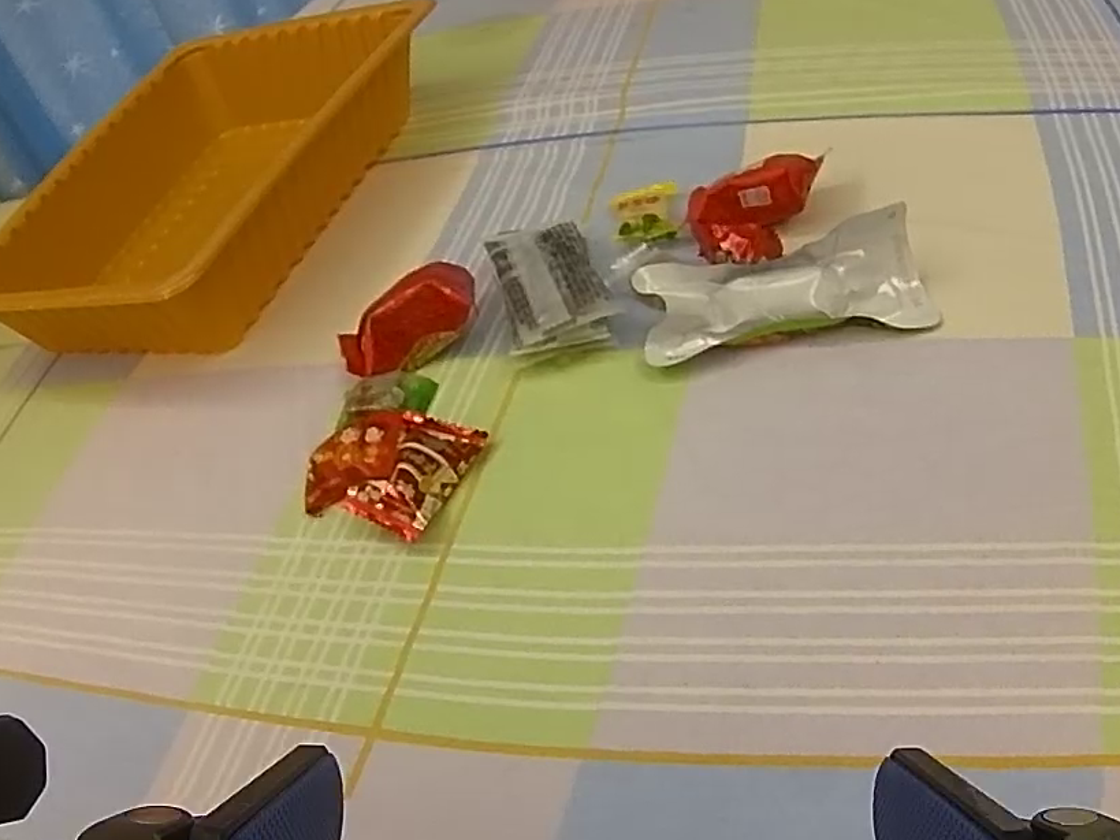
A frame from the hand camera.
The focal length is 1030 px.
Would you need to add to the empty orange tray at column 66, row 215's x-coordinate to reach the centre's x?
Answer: yes
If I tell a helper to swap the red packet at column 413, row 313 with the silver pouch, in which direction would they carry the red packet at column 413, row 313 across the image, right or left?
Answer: right
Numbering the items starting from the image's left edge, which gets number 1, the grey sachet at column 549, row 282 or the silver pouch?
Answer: the grey sachet
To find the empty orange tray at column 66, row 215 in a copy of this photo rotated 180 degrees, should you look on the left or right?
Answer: right
